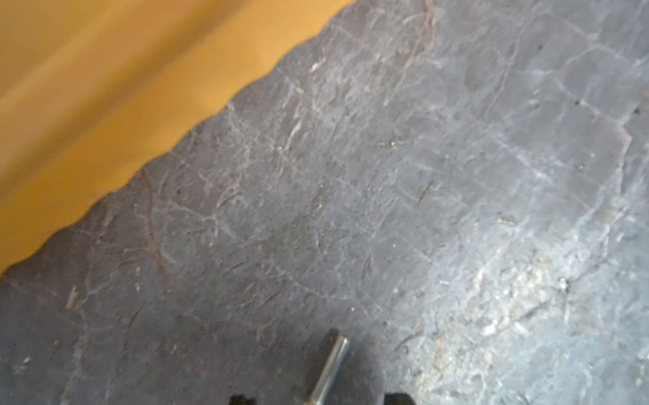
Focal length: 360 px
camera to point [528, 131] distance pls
103 mm
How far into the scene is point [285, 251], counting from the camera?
103 mm
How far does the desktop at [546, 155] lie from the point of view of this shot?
103 mm
